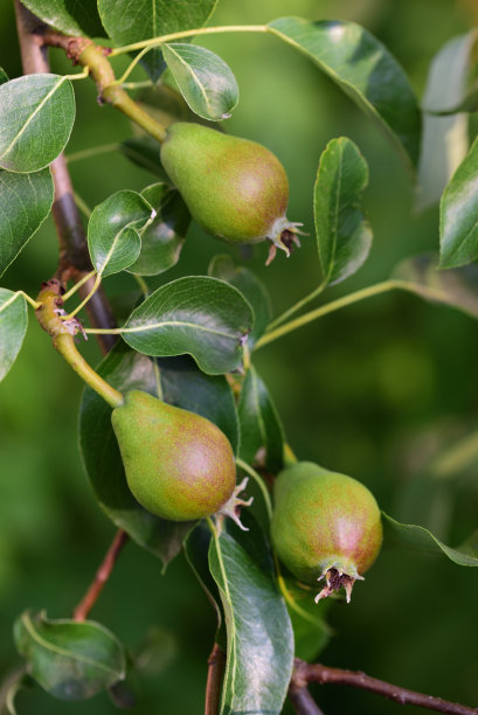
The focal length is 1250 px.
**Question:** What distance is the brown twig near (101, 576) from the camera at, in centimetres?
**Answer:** 41.1

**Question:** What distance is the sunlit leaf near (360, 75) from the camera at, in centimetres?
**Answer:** 39.3

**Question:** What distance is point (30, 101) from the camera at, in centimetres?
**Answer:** 33.2

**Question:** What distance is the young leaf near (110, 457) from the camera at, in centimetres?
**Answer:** 35.4

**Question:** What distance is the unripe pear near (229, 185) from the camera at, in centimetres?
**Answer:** 33.3

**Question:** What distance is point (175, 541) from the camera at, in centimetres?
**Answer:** 35.2

